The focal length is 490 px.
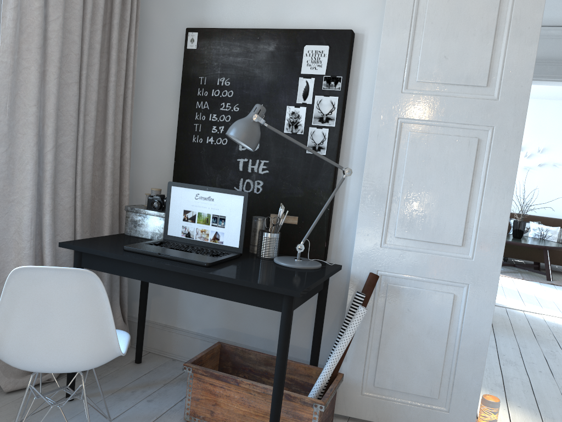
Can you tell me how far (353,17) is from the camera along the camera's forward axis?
244cm

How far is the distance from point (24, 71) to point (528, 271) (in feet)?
24.7

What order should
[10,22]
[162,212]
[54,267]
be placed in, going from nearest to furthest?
1. [54,267]
2. [10,22]
3. [162,212]

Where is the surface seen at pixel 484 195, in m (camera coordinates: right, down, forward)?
(0.92, -0.11, 2.19)

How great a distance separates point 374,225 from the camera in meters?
2.30

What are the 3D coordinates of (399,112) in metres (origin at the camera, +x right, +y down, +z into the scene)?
(0.54, -0.49, 2.23)

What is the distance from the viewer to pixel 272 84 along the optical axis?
100 inches

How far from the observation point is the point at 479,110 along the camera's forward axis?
2162 millimetres

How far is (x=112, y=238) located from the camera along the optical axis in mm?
2438

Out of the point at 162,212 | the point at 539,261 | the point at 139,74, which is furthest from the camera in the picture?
the point at 539,261

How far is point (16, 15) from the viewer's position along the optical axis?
2.06 meters

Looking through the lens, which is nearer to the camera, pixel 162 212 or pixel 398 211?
pixel 398 211

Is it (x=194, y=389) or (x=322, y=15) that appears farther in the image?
(x=322, y=15)

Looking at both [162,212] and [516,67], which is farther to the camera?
[162,212]

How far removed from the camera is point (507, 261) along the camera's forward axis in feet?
27.6

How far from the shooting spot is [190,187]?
2.39m

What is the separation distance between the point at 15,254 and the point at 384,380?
6.03 ft

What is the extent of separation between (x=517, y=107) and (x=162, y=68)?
191cm

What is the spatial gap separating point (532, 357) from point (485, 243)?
77.2 inches

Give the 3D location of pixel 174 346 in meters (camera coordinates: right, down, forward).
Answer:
(-0.64, 0.76, 2.92)

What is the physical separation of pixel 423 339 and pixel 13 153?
206 centimetres

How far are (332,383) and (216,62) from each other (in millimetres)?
1755

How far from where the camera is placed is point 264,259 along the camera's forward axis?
234 cm
